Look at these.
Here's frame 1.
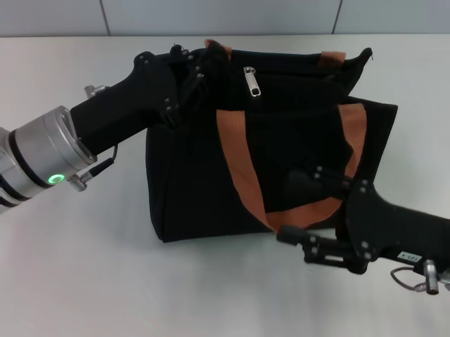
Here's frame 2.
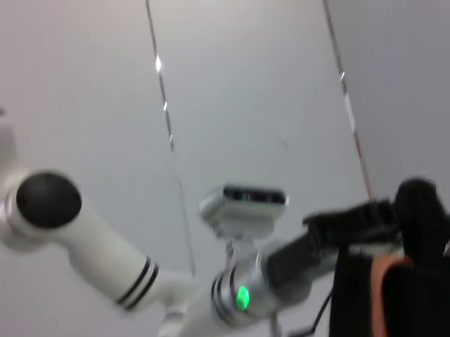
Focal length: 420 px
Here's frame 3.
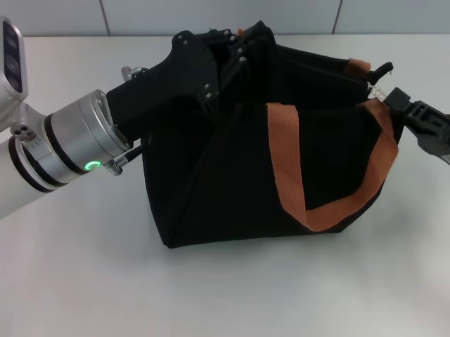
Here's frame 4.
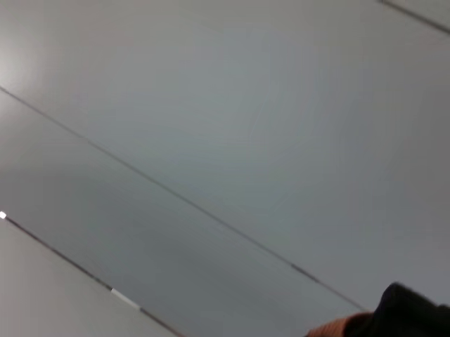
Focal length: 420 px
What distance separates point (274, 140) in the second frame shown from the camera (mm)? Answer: 912 millimeters
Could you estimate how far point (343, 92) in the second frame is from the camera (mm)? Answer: 964 millimeters
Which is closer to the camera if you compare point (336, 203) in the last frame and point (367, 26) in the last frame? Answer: point (367, 26) in the last frame
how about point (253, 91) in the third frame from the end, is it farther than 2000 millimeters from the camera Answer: no
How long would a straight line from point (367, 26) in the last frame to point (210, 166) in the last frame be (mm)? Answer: 300 millimeters
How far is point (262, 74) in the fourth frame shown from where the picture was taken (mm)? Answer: 511 millimeters
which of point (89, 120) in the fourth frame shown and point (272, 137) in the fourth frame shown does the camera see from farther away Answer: point (89, 120) in the fourth frame shown
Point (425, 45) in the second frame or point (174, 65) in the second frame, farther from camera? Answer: point (174, 65) in the second frame
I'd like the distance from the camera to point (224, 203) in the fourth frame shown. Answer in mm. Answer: 671 millimeters
